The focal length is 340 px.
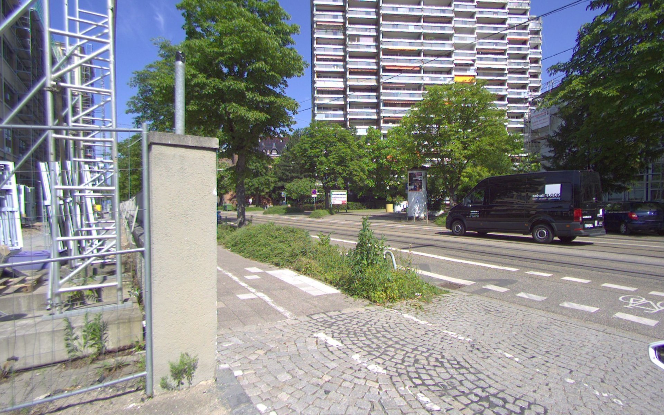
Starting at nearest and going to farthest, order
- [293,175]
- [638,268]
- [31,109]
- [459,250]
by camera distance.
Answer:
[638,268], [459,250], [31,109], [293,175]

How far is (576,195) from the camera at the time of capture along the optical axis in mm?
11375

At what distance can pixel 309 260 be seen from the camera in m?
7.73

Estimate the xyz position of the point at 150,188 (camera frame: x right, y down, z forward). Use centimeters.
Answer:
(-137, -16, 254)

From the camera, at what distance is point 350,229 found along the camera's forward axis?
18507 mm

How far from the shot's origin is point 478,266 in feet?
27.3

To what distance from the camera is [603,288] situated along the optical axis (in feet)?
20.5

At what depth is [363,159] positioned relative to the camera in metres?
48.7

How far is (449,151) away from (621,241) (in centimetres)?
1164

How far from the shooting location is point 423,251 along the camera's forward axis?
10.6 m

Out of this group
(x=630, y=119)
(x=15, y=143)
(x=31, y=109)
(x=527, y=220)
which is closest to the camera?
(x=527, y=220)

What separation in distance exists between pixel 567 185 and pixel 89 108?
43.9 feet

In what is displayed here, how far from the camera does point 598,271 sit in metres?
7.44

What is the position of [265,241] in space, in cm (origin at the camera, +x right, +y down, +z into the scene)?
(-204, 90, 1002)

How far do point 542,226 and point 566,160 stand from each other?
38.0 feet

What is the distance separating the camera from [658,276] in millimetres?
6796

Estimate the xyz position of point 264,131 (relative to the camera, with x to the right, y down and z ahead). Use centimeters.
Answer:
(-289, -313, 1408)

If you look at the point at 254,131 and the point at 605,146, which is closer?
the point at 254,131

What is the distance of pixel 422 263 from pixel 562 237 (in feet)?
20.2

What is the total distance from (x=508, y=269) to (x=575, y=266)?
57.8 inches

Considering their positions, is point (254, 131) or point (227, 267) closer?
point (227, 267)

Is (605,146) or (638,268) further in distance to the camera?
(605,146)

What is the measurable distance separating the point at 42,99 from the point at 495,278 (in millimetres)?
7717
